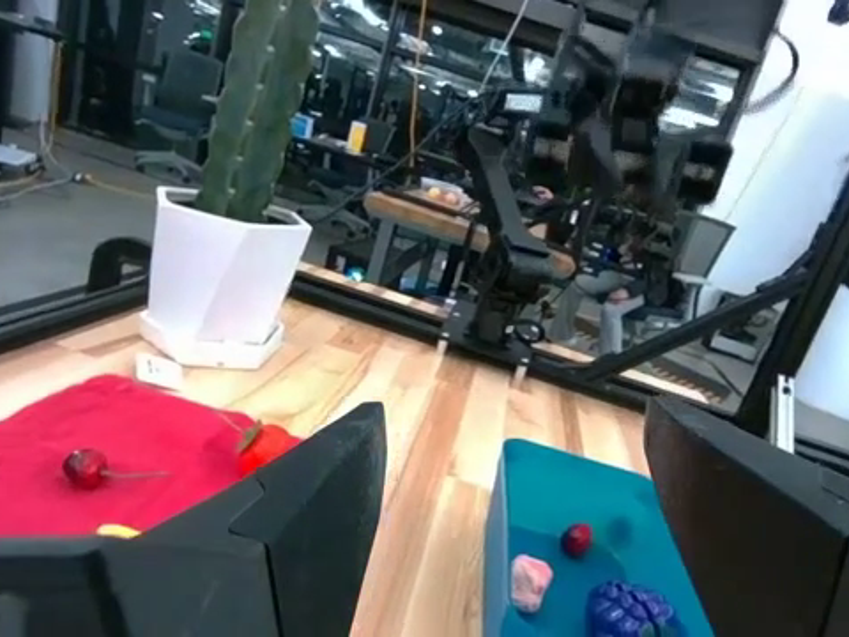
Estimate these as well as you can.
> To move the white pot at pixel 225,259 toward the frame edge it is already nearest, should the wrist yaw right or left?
right
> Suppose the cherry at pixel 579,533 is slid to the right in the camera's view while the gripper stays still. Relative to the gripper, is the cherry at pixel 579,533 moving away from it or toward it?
away from it
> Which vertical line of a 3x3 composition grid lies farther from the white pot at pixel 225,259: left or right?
right
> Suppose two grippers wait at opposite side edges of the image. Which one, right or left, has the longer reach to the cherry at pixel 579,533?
left
